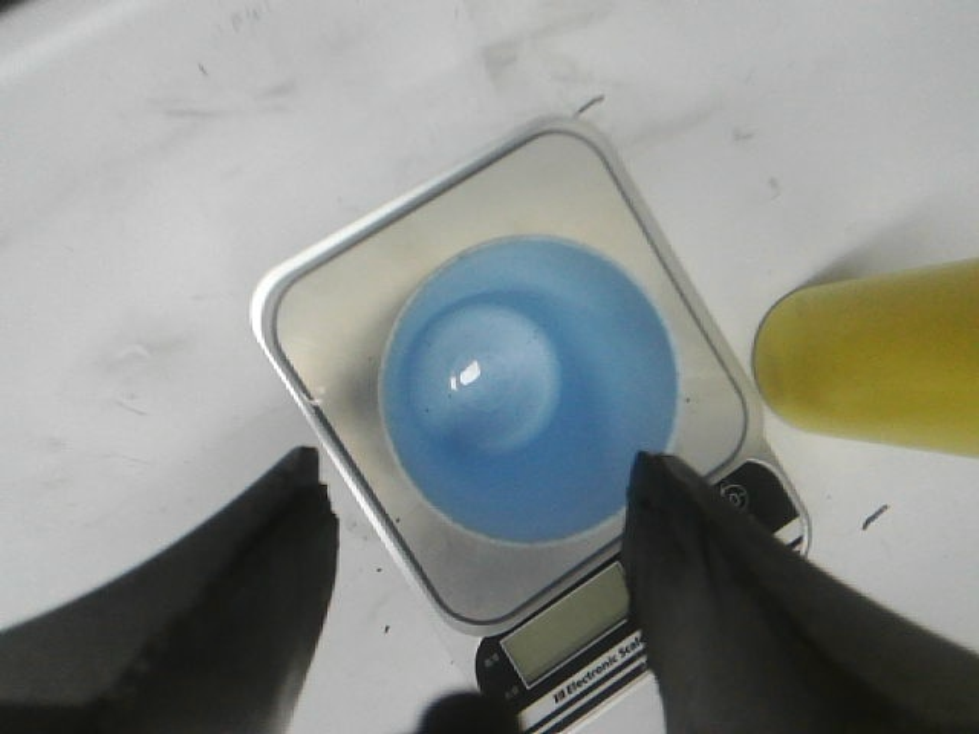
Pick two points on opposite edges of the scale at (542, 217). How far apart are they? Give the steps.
Actual size ≈ 14.2 cm
Edge pixels: (375, 525), (714, 324)
Size in pixels = √((714 - 375)² + (525 - 324)²) = 394 px
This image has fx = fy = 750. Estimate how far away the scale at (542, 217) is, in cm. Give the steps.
Depth = focal length × actual size / size in pixels = 750 × 14.2 / 394 = 27.0 cm
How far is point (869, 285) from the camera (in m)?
0.268
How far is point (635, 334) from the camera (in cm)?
19.3
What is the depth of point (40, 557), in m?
0.271
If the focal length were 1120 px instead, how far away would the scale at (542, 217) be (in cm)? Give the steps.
Depth = focal length × actual size / size in pixels = 1120 × 14.2 / 394 = 40.4 cm
